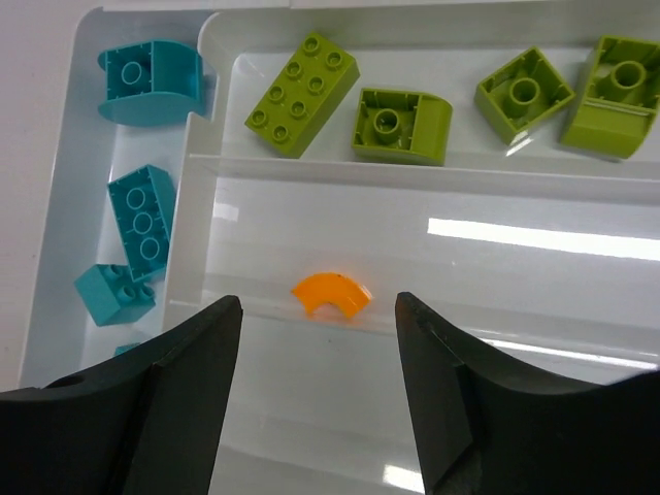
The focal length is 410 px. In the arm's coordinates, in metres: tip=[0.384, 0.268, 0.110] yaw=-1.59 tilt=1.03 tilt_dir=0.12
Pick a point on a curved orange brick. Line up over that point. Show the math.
Curved orange brick: pixel (320, 289)
Going straight down, the gripper lands at: (354, 304)
Gap right in the picture ≈ -0.019 m
Gap up in the picture ≈ 0.008 m
Picture right, in the arm's axes = (cos(yaw), sin(yaw)) = (cos(-1.59), sin(-1.59)) = (-0.019, -1.000)
Picture up, in the arm's axes = (-sin(yaw), cos(yaw)) = (1.000, -0.019)
Move = gap right × picture right + gap up × picture up = -0.019 × (-0.019, -1.000) + 0.008 × (1.000, -0.019) = (0.008, 0.019) m
New position = tip + move = (0.384, 0.268) + (0.008, 0.019) = (0.392, 0.287) m
Length of the move = √(0.008² + 0.019²) = 0.021 m
Lined up to begin with (within 0.02 m)? 0.021 ≥ 0.02, so no
